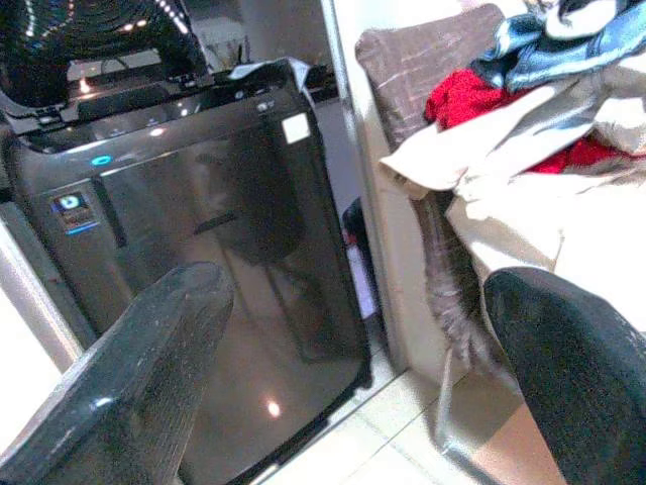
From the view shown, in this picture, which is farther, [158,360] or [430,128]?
[430,128]

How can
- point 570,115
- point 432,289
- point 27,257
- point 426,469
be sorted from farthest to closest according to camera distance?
1. point 426,469
2. point 432,289
3. point 27,257
4. point 570,115

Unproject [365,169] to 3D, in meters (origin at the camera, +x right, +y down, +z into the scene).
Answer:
(0.084, -0.155, 0.880)

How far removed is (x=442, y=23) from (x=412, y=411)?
32.89 inches

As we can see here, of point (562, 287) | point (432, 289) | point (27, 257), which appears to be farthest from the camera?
point (432, 289)

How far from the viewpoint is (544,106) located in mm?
442

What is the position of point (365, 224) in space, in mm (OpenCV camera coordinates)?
(92, -40, 965)

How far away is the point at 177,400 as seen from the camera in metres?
0.072

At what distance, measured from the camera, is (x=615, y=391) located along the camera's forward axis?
6.1 cm

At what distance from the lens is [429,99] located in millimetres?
608

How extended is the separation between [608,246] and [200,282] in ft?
1.547

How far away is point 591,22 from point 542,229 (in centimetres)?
21.3

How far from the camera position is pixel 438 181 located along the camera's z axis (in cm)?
49.3

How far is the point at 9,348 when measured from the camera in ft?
1.576

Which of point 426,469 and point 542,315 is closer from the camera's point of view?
point 542,315

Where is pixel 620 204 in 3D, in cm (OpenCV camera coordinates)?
(30.6, -3.9, 42.6)

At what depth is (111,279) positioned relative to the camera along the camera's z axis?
0.655 meters

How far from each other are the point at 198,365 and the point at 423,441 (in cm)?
97.7

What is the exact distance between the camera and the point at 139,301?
0.076 m

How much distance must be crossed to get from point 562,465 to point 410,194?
488 mm

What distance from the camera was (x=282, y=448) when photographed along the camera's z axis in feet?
3.164

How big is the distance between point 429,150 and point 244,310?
49.7 centimetres

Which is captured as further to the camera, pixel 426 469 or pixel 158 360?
pixel 426 469
